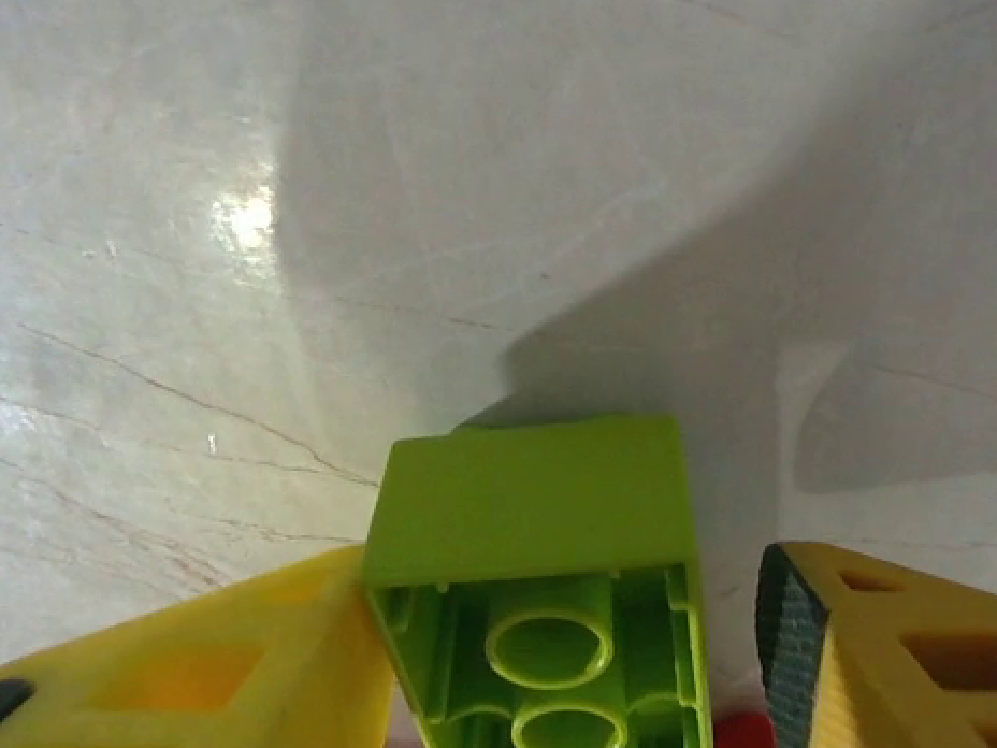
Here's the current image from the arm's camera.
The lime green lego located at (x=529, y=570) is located 1.8 cm from the end effector's fingertips.
